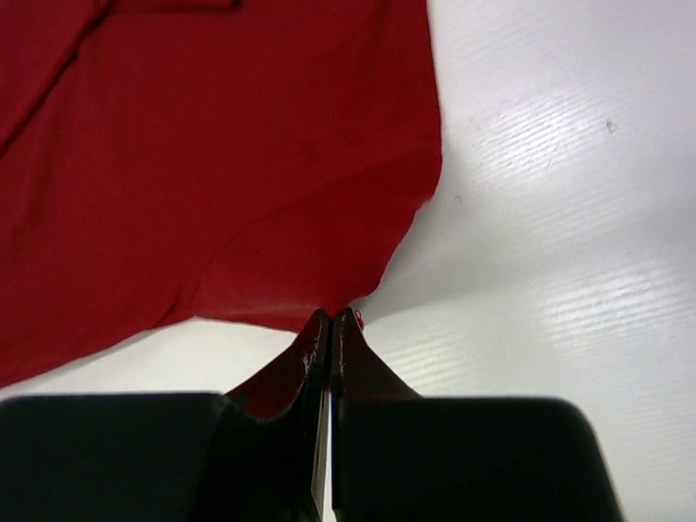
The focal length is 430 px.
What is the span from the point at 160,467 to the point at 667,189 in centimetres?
28.1

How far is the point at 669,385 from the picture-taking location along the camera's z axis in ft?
0.796

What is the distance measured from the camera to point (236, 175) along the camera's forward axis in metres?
0.308

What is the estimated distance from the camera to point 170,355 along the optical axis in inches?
13.57

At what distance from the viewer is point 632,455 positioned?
0.252 meters

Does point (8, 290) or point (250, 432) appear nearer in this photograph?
point (250, 432)

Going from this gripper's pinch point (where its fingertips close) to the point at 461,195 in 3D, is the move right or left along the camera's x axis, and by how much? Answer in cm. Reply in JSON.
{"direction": "right", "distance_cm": 7.4}

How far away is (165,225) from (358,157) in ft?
0.529

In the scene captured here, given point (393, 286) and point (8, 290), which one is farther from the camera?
point (8, 290)

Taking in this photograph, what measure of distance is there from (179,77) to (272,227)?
135mm

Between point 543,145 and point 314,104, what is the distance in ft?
0.476

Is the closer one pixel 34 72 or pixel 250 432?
pixel 250 432

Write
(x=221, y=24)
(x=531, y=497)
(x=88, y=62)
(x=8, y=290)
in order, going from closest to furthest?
1. (x=531, y=497)
2. (x=221, y=24)
3. (x=88, y=62)
4. (x=8, y=290)

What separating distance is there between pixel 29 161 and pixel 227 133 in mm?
198

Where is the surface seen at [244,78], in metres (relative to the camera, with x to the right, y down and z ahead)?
(-0.074, -0.130, 0.299)

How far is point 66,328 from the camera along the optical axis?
371 millimetres

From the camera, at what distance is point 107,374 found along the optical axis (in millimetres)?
367

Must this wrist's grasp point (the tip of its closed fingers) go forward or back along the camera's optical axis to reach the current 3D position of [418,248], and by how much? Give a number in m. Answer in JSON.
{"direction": "forward", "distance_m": 0.128}

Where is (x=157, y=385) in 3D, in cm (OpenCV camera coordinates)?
(-15.9, 10.0, 35.2)

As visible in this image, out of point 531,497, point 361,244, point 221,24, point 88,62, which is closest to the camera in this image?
point 531,497

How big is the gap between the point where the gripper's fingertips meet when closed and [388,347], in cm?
14.9

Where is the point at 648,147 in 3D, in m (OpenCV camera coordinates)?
(0.164, -0.064, 0.233)

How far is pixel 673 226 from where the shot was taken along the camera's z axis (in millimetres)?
234

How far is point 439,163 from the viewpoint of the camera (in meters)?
0.264

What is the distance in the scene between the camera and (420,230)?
0.275 m

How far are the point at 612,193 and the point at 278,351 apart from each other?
0.782ft

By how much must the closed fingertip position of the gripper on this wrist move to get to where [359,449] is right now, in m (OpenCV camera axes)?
(0.006, -0.006, -0.117)
